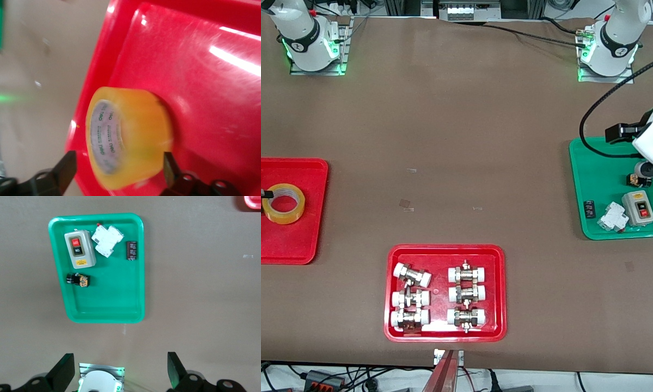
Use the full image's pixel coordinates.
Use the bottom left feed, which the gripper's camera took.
Query: What translation, sideways and vertical only, points the jaws at the green tray at [134, 278] in mm? Number only. Positive means right and up.
Result: (19, 89)
Query: Would a 210 millimeters advance of the TCP along its approach vector fall short of the green tray at [134, 278]?
Result: yes
